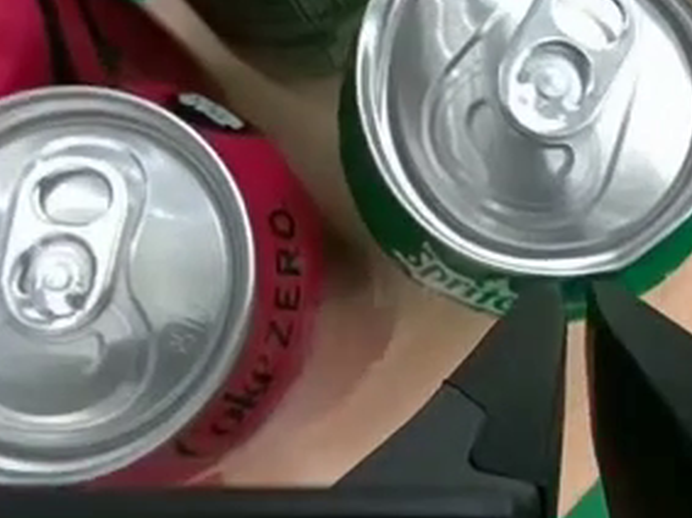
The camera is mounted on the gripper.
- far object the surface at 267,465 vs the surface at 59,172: surface at 267,465
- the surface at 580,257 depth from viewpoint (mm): 116
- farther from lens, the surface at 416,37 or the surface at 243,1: surface at 243,1
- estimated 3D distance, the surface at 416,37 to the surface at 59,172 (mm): 55
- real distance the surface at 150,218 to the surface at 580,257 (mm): 63
